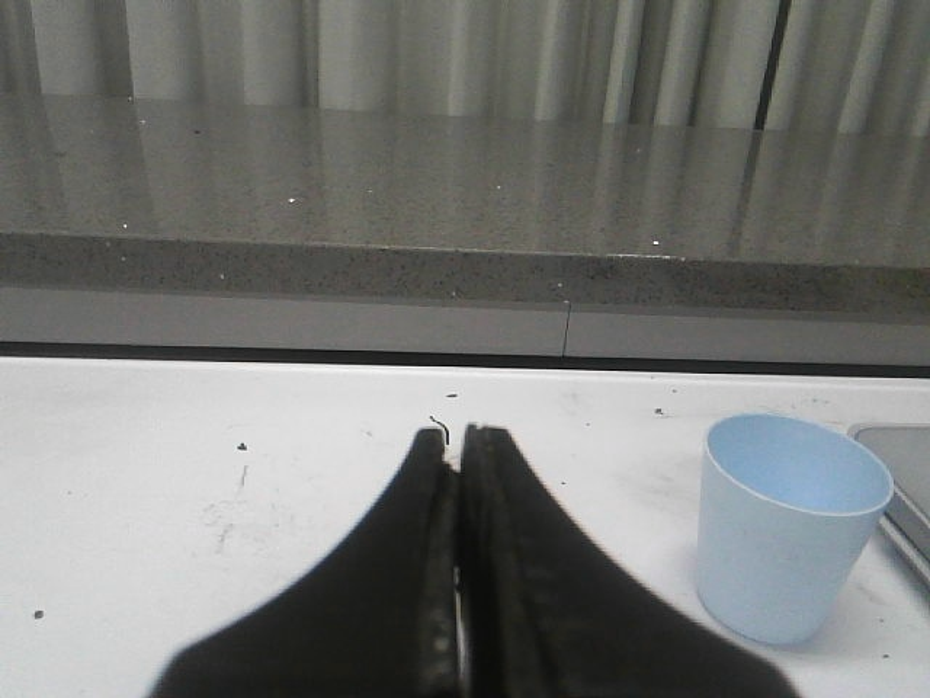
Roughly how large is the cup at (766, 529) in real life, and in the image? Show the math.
Real size ≈ 10.3 cm
Endpoints: (720, 621), (819, 425)
Size in the image = √((819 - 720)² + (621 - 425)²) = 220 px
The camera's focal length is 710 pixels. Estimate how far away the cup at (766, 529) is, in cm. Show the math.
Depth = focal length · real size / size in the image = 710 · 10.3 / 220 = 33.2 cm
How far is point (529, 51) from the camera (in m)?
1.08
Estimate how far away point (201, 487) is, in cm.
40.2
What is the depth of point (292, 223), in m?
0.55
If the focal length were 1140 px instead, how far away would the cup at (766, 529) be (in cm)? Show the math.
Depth = focal length · real size / size in the image = 1140 · 10.3 / 220 = 53.4 cm
